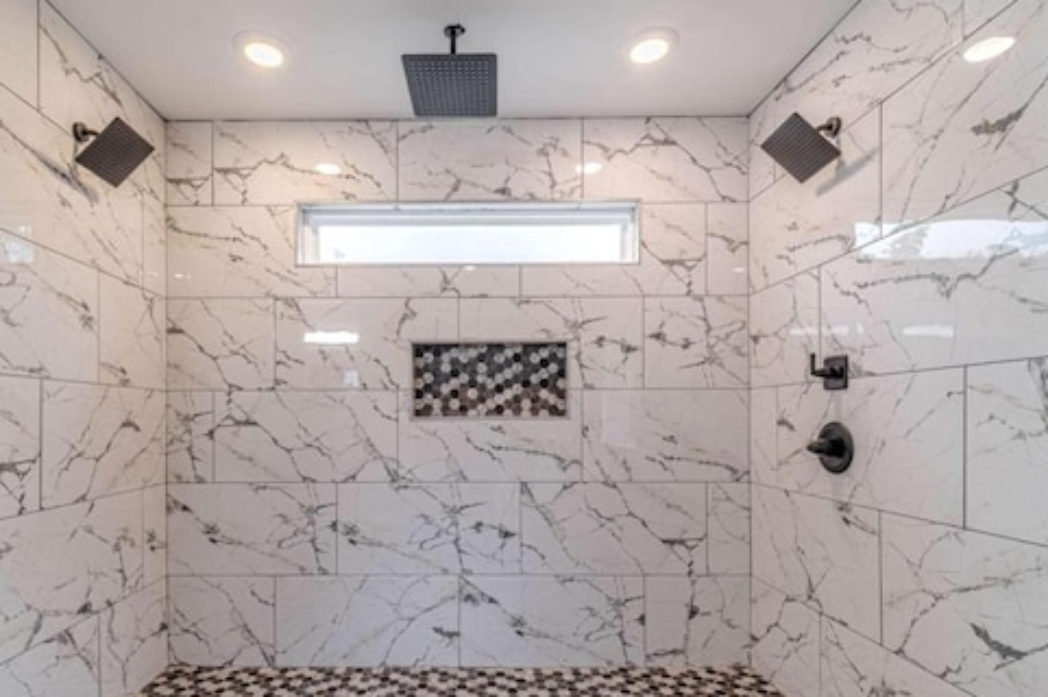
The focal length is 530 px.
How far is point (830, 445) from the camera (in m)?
1.631
